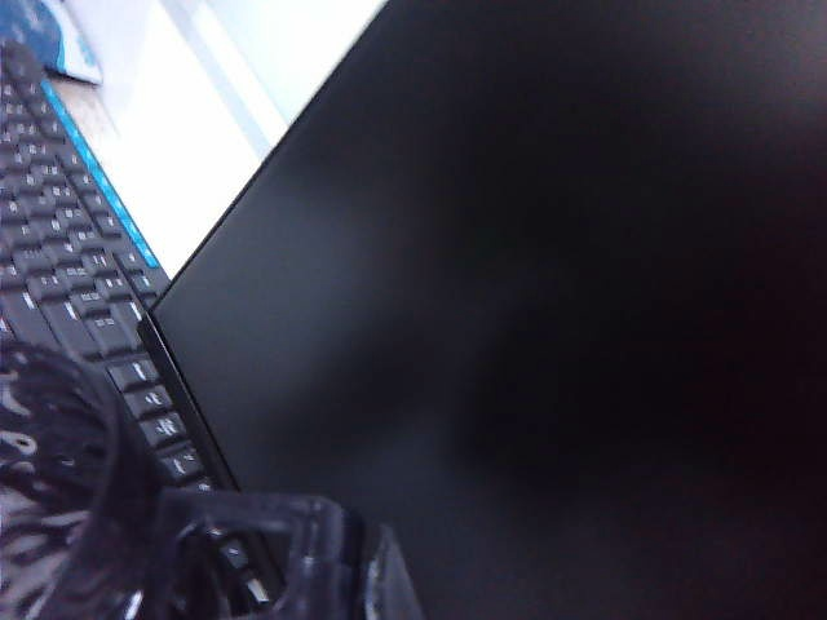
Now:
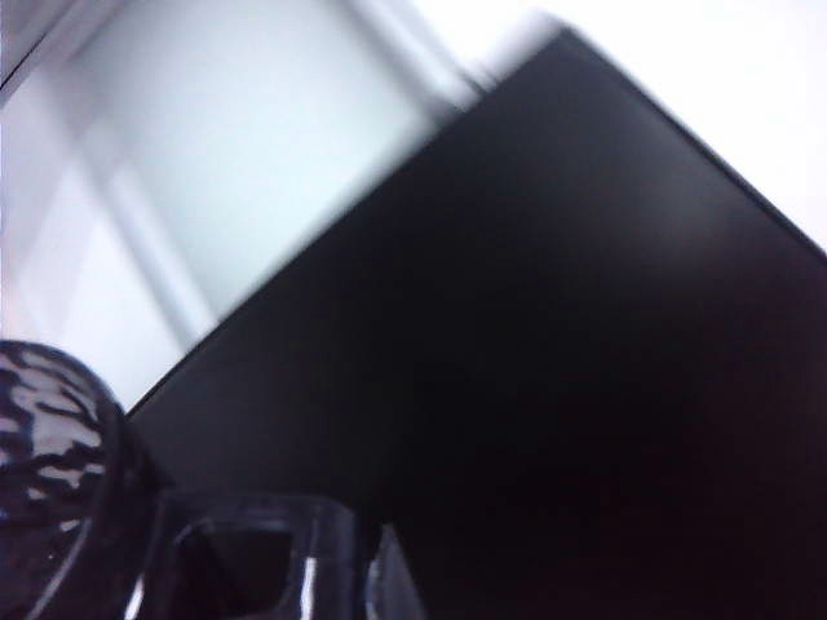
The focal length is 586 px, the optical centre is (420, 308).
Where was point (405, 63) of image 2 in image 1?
out of view
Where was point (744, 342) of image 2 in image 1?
out of view
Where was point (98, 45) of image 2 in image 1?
out of view
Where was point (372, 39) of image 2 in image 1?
out of view
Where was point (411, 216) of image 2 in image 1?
out of view
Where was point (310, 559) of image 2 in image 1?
on the gripper
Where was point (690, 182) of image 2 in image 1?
out of view
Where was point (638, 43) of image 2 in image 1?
out of view
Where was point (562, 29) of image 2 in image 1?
out of view
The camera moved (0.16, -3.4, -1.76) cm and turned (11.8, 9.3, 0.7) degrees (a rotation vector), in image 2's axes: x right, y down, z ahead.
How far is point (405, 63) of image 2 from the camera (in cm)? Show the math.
Same point in image 1: out of view, so can't triangulate
Estimated depth ≈ 43.6 cm
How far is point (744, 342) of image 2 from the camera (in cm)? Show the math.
Same point in image 1: out of view, so can't triangulate
Estimated depth ≈ 17.0 cm
